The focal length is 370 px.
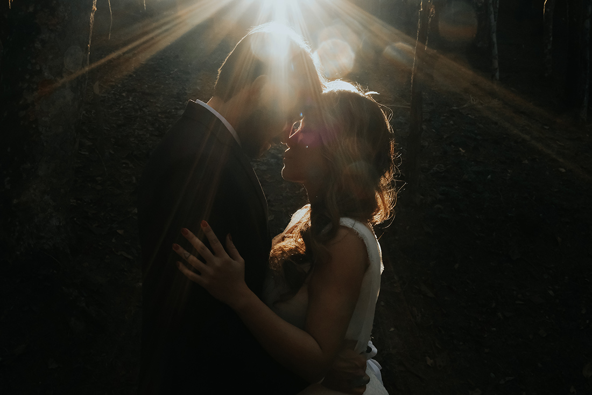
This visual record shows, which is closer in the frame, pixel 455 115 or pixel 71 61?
pixel 71 61

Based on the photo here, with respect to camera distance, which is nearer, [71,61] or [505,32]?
[71,61]

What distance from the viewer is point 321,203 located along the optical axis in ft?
8.08

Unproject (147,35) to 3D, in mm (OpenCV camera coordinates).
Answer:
(-5494, -5983, 13719)

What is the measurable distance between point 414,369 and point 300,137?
13.1 ft

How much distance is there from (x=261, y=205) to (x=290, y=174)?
550 millimetres

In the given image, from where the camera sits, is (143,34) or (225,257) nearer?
(225,257)

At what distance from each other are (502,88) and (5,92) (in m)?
13.8

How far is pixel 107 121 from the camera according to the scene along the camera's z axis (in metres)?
7.93

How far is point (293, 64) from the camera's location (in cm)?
248

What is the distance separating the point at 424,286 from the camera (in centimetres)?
602

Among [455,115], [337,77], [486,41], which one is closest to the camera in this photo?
[455,115]

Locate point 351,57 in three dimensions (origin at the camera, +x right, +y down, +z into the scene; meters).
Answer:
(2.18, -5.45, 14.48)

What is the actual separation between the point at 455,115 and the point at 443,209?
13.8ft

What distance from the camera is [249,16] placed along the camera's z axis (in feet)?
60.3

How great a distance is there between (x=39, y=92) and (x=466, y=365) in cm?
595

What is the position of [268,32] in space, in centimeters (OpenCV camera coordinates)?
(-18, -107, 239)

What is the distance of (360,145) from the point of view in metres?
2.43

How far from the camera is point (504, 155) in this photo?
877 centimetres

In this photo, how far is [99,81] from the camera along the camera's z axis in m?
9.57

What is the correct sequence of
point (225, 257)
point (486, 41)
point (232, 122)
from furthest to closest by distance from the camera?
point (486, 41)
point (232, 122)
point (225, 257)

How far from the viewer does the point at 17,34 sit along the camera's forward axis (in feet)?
10.4

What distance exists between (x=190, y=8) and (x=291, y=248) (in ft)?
64.3
